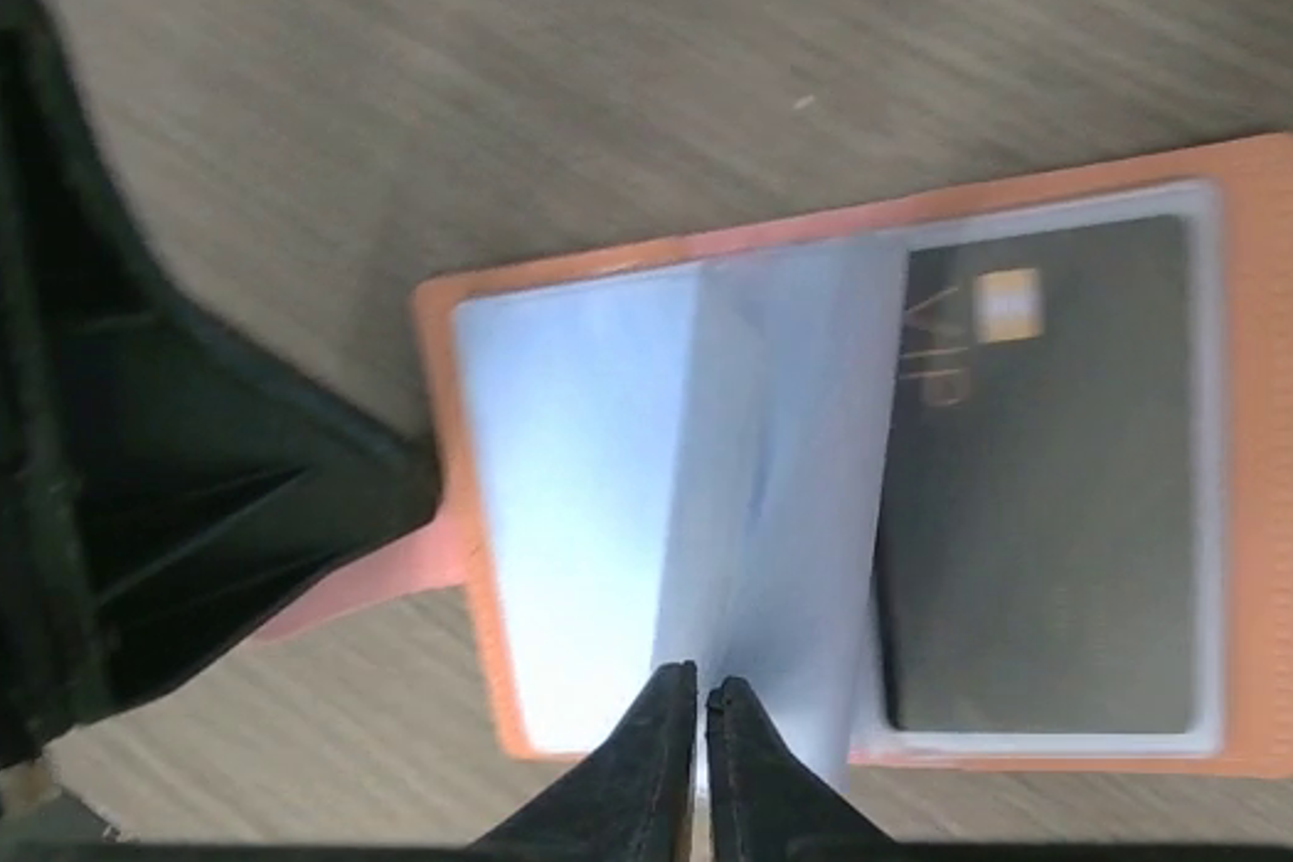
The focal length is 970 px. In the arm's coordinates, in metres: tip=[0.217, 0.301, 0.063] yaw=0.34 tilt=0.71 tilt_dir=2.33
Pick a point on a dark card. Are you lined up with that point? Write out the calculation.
Dark card: pixel (1038, 565)
Spot straight below the gripper: (751, 640)
Offset right in the image ≈ 0.047 m
Offset up in the image ≈ 0.014 m
Image right, in the arm's axes = (cos(yaw), sin(yaw)) = (cos(0.34), sin(0.34)) = (0.943, 0.333)
Image up, in the arm's axes = (-sin(yaw), cos(yaw)) = (-0.333, 0.943)
Move = offset right * image right + offset up * image up = 0.047 * (0.943, 0.333) + 0.014 * (-0.333, 0.943) = (0.040, 0.029) m
Goal = tip + move = (0.217, 0.301) + (0.040, 0.029) = (0.257, 0.330) m
Distance to move = sqrt(0.040^2 + 0.029^2) = 0.049 m
Lined up (within 0.02 m)? 0.049 >= 0.02, so no
